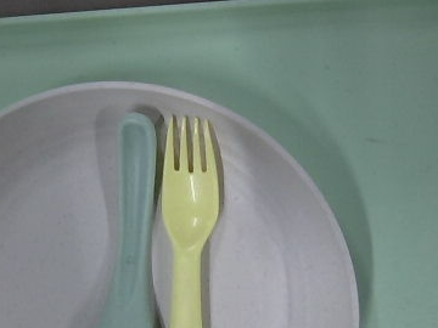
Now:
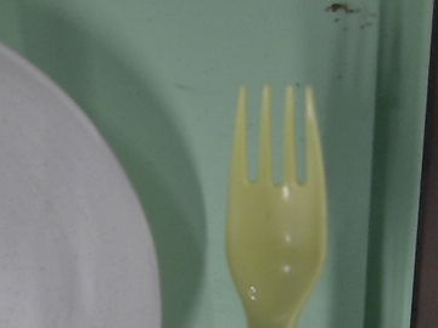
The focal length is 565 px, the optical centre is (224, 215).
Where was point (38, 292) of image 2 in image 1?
[252, 314]
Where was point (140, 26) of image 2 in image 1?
[340, 94]
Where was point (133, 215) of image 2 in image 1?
[343, 243]
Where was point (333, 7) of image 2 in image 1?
out of view
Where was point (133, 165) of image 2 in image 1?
[332, 204]
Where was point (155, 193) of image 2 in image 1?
[349, 226]
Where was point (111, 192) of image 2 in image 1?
[325, 225]
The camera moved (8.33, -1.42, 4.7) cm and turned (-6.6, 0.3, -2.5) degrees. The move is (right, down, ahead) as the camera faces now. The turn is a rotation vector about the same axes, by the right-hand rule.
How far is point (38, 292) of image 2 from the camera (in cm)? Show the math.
In image 1: (252, 314)
Lens distortion: small
With the camera's turn undone = (252, 314) rotated by (6.6, -0.3, 2.5) degrees = (246, 249)
Disparity in x = 246 − 38 = 208 px
Pixels from centre = 246 − 224 = 22 px
Depth = (focal length × move right − pixels from centre × move ahead) / disparity = (565 × 8.33 − 22 × 4.7) / 208 = (4706.45 − 103.4) / 208 = 4603.05 / 208 = 22.1 cm
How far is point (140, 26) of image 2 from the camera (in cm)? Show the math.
In image 1: (340, 94)
Lens distortion: small
With the camera's turn undone = (340, 94) rotated by (6.6, -0.3, 2.5) degrees = (347, 29)
Disparity in x = 347 − 140 = 207 px
Pixels from centre = 347 − 224 = 123 px
Depth = (focal length × move right − pixels from centre × move ahead) / disparity = (565 × 8.33 − 123 × 4.7) / 207 = (4706.45 − 578.1) / 207 = 4128.35 / 207 = 19.9 cm
